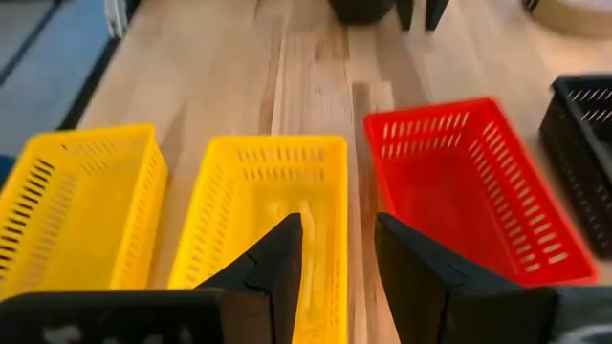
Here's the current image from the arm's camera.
**To keep the part of the black basket at pixel x=577, y=123 in view, which half of the photo should you cover, the right or left?
A. left
B. right**
A.

**If the camera panned right, would the red basket at pixel x=466, y=192's distance from the centre of the view grow?
A. yes
B. no**
B.

**Would the red basket at pixel x=466, y=192 be cut away before the middle if you cropped the photo bit by bit from its left side?
A. no
B. yes**
A.

